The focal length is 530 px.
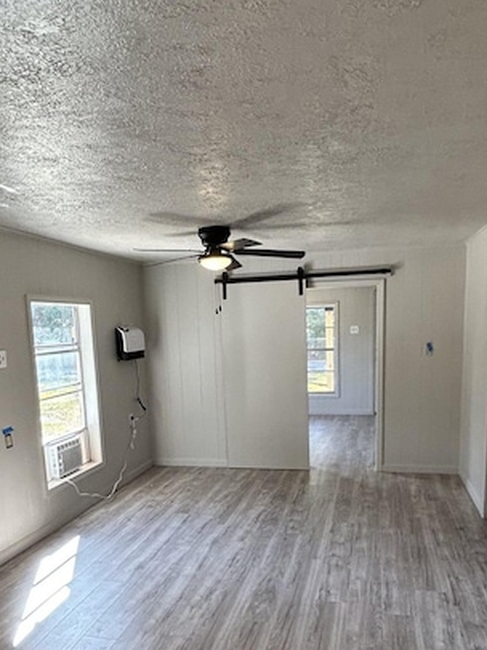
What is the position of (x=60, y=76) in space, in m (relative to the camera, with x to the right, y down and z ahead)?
(-0.54, -0.70, 1.72)

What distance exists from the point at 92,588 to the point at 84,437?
207 cm

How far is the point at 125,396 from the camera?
578 centimetres

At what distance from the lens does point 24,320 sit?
4233mm

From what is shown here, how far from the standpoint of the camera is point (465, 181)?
3153mm

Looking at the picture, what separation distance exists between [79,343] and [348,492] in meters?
3.03

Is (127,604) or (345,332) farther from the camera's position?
(345,332)

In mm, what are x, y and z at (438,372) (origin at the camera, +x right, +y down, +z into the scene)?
(2036, 560, 5550)

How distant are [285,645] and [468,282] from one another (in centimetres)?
405

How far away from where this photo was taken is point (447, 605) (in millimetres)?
2891

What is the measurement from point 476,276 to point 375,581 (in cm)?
305

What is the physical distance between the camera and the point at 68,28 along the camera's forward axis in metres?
1.47

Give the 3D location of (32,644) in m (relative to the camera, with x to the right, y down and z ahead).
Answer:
(-1.16, 1.76, 2.62)

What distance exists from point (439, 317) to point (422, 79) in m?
4.09

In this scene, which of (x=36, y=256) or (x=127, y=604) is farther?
(x=36, y=256)

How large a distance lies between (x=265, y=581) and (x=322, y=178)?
98.2 inches

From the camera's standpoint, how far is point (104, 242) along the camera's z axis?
4.84 m

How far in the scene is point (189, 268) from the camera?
616 cm

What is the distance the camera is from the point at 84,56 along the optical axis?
1.62 meters

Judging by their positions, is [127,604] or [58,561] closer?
[127,604]

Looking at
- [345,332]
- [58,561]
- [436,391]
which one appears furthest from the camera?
[345,332]

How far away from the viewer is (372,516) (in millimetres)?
4387

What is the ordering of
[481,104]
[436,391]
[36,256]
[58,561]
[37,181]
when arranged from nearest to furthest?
1. [481,104]
2. [37,181]
3. [58,561]
4. [36,256]
5. [436,391]
